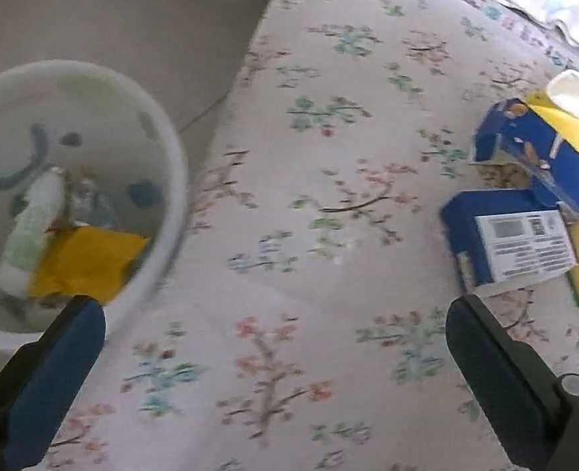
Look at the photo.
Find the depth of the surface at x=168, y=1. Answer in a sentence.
It's roughly 28.3 inches from the lens.
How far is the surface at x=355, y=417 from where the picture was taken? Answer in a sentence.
That's 7.3 inches.
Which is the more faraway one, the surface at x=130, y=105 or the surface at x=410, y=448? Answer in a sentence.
The more distant is the surface at x=130, y=105.
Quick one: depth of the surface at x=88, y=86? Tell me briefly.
About 9.7 inches.
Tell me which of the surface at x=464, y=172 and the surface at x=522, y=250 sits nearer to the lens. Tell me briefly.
Should be the surface at x=522, y=250.
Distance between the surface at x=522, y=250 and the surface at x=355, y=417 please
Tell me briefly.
Around 5.3 inches.
